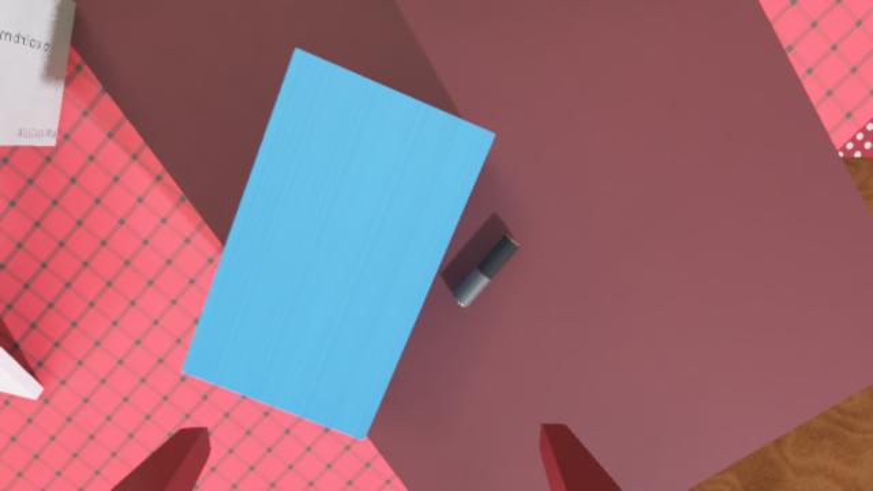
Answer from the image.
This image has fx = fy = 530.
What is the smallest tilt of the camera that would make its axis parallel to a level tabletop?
80 degrees
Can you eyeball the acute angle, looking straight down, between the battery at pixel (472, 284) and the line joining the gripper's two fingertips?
50 degrees
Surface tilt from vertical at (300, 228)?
90 degrees
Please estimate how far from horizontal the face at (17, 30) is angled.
90 degrees
